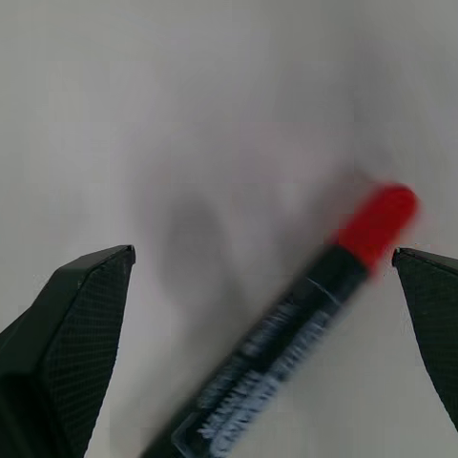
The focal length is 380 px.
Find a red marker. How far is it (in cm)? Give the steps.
Location: (205, 429)
Edges: (266, 315), (308, 351)
Size in the image = √((308 - 266)² + (351 - 315)²) = 55 px
Real size ≈ 1.6 cm
Distance from the camera = focal length × real size / size in the image = 380 × 1.6 / 55 = 11.1 cm
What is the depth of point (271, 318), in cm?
11.5
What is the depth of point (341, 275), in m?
0.116
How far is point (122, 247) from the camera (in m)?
0.096
